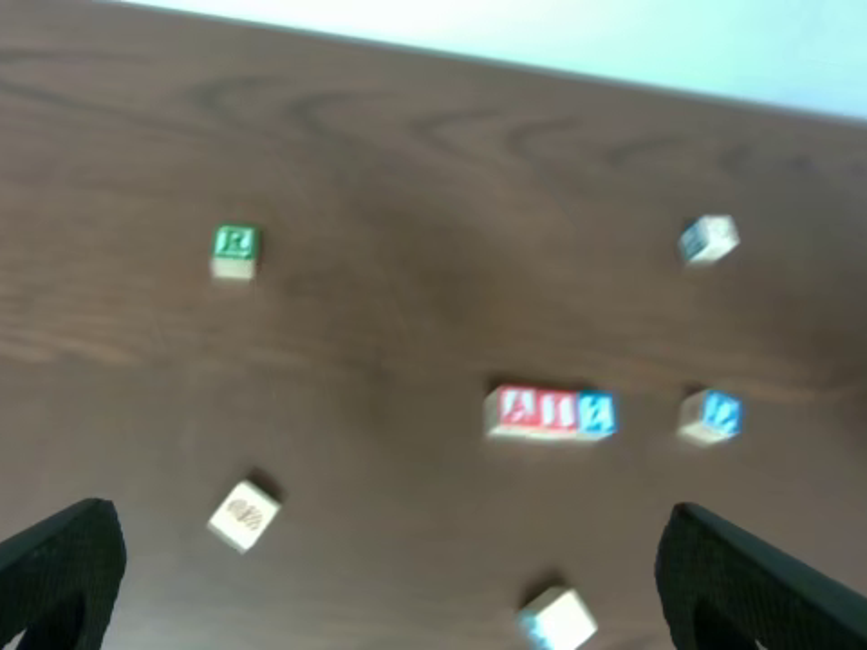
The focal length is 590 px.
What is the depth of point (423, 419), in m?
0.444
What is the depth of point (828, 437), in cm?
50.3
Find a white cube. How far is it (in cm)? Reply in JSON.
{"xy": [708, 241], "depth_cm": 52.5}
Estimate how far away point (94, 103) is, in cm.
49.8
